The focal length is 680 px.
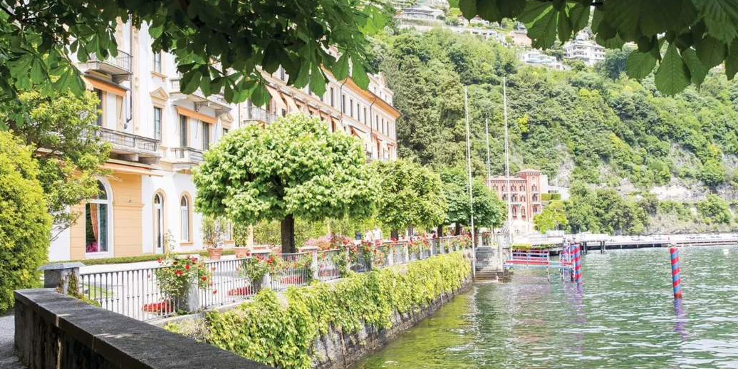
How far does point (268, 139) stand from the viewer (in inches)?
798

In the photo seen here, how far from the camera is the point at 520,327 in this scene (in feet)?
75.2

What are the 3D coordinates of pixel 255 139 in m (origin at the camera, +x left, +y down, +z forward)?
(3.41, -1.34, 20.29)

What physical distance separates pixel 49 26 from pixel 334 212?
16.0 meters

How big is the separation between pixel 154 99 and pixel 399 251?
38.1ft

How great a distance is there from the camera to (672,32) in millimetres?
1949

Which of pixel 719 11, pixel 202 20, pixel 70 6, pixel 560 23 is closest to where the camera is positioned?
pixel 719 11

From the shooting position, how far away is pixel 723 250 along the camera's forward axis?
7961cm

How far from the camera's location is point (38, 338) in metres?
7.05

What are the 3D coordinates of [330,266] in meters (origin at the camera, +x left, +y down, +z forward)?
(1.02, 2.20, 18.09)

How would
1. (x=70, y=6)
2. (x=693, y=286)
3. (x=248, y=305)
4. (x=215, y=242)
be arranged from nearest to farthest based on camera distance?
(x=70, y=6) → (x=248, y=305) → (x=215, y=242) → (x=693, y=286)

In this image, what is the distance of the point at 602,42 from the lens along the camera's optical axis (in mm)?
2633

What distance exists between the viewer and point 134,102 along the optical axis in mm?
25893

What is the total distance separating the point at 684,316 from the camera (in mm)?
24893

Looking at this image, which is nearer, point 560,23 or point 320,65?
point 560,23

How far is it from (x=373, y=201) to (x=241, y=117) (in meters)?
15.3

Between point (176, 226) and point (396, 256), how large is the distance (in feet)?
32.3

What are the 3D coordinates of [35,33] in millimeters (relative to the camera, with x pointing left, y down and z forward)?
(2585, -1167, 5233)

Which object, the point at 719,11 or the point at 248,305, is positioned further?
the point at 248,305

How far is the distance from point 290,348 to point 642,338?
41.2 ft

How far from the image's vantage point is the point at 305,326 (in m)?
13.8

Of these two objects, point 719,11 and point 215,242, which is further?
point 215,242

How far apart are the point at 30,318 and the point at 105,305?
2.76m
